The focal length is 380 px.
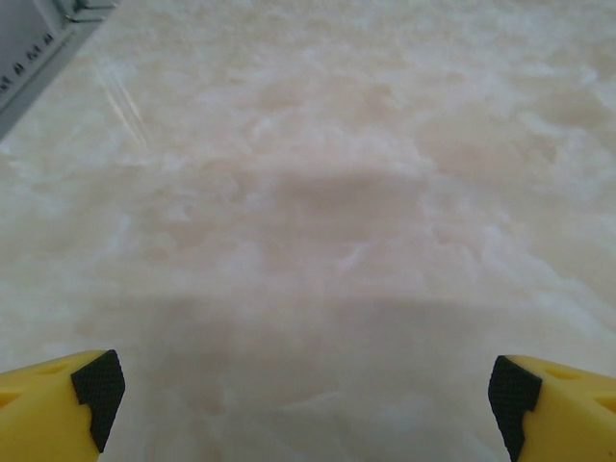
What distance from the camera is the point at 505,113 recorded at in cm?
21.8

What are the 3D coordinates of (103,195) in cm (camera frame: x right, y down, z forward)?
(-10.9, -2.1, 20.7)

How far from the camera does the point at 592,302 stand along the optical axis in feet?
0.483

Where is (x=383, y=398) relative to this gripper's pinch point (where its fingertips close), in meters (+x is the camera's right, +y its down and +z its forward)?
(0.028, 0.024, 0.040)

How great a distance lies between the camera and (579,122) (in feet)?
0.682

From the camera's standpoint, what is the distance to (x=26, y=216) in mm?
203

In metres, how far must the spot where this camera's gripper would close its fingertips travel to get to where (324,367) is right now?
0.051

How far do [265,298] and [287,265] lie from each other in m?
0.019

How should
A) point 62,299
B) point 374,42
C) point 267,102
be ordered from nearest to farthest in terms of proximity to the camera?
point 62,299 → point 267,102 → point 374,42

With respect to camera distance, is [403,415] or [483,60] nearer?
[403,415]

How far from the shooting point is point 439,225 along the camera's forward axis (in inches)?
6.91

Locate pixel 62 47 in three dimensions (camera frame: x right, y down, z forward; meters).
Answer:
(-0.225, -0.175, 0.352)

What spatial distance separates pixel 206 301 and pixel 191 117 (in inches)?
5.24

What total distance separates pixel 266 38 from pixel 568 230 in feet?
0.810

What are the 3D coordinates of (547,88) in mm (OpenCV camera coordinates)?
(150, -89, 228)

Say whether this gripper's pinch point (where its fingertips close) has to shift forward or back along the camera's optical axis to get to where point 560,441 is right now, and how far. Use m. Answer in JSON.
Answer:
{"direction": "back", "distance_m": 0.024}

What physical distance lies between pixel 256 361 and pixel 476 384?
0.081 m

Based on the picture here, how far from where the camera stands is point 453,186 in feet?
0.619

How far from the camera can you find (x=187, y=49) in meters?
0.295

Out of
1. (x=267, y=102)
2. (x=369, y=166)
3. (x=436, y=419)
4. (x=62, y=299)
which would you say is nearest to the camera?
(x=436, y=419)

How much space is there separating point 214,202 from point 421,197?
105 mm

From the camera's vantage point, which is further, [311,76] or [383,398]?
[311,76]

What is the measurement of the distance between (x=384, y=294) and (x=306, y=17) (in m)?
0.255

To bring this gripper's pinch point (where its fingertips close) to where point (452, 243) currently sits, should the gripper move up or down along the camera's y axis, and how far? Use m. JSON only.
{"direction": "up", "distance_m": 0.030}

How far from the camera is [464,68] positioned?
0.248m

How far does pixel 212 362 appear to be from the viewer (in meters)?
0.147
